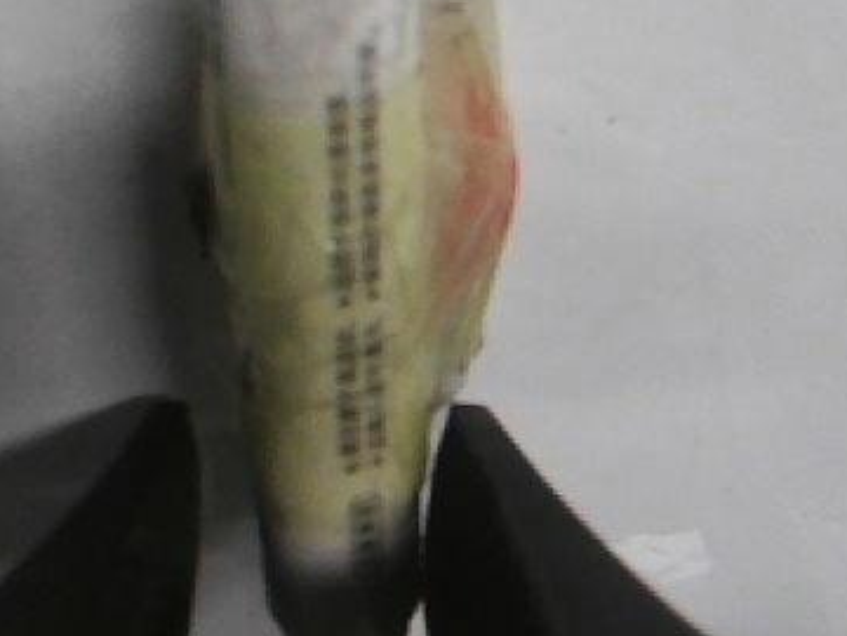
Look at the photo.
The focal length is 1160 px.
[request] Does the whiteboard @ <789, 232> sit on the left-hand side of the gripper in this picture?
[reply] No.
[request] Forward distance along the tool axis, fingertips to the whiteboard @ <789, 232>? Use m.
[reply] About 0.018 m.
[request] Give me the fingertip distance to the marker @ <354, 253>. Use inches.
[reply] Close to 1.6 in.
